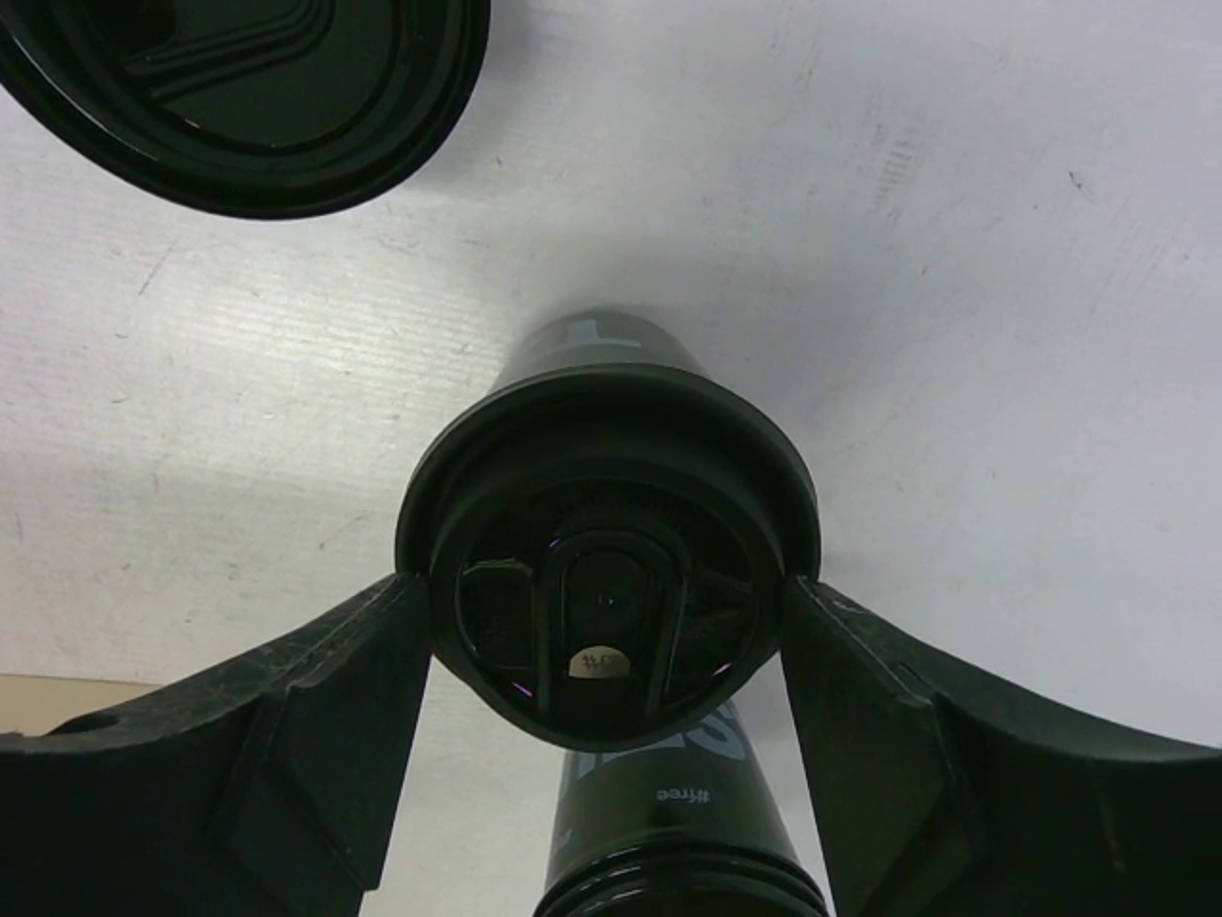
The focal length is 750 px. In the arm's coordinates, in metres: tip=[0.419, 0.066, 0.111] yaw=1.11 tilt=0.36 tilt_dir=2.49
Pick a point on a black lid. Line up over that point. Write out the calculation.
Black lid: at (608, 554)
Spot straight below the gripper: (592, 550)
Error right in the image ≈ 0.002 m
Error up in the image ≈ 0.007 m
Image right, in the arm's axes = (cos(yaw), sin(yaw)) = (cos(1.11), sin(1.11)) = (0.445, 0.896)
Image up, in the arm's axes = (-sin(yaw), cos(yaw)) = (-0.896, 0.445)
Move = error right × image right + error up × image up = 0.002 × (0.445, 0.896) + 0.007 × (-0.896, 0.445) = (-0.005, 0.005) m
Target = tip + move = (0.419, 0.066) + (-0.005, 0.005) = (0.414, 0.071) m
Distance to move = √((-0.005)² + 0.005²) = 0.007 m
Lined up before moving (within 0.02 m)? 0.007 < 0.02, so yes
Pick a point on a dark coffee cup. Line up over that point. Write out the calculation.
Dark coffee cup: at (659, 824)
Spot straight below the gripper: (592, 550)
Error right in the image ≈ 0.019 m
Error up in the image ≈ -0.102 m
Image right, in the arm's axes = (cos(yaw), sin(yaw)) = (cos(1.11), sin(1.11)) = (0.445, 0.896)
Image up, in the arm's axes = (-sin(yaw), cos(yaw)) = (-0.896, 0.445)
Move = error right × image right + error up × image up = 0.019 × (0.445, 0.896) + (-0.102) × (-0.896, 0.445) = (0.100, -0.028) m
Target = tip + move = (0.419, 0.066) + (0.100, -0.028) = (0.519, 0.038) m
Distance to move = √(0.100² + (-0.028)²) = 0.104 m
Lined up before moving (within 0.02 m)? 0.104 ≥ 0.02, so no
